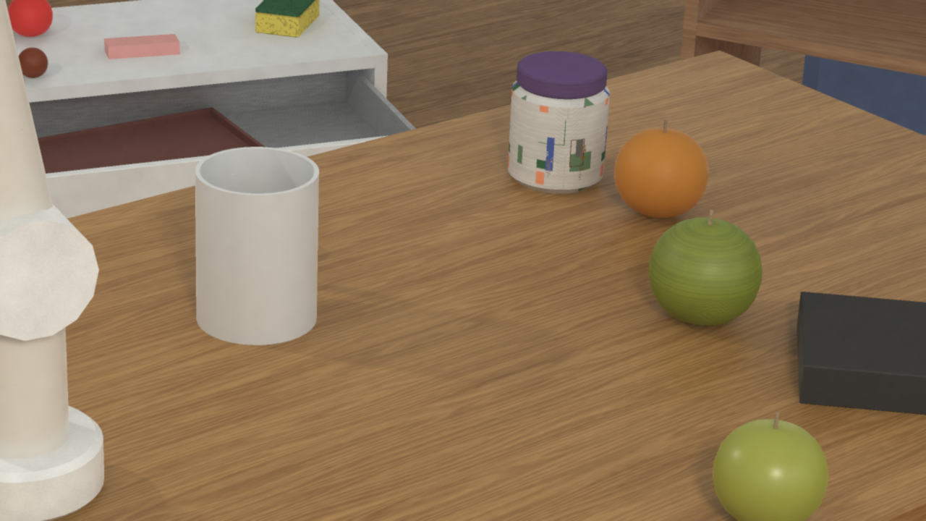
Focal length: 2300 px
line length the mug at [256, 244] to the jar at [558, 122] = 0.3 m
farther of the jar at [558, 122] and the mug at [256, 244] = The jar
camera distance difference the spot at pixel [255, 268] vs the spot at pixel [19, 389] = 0.2 m
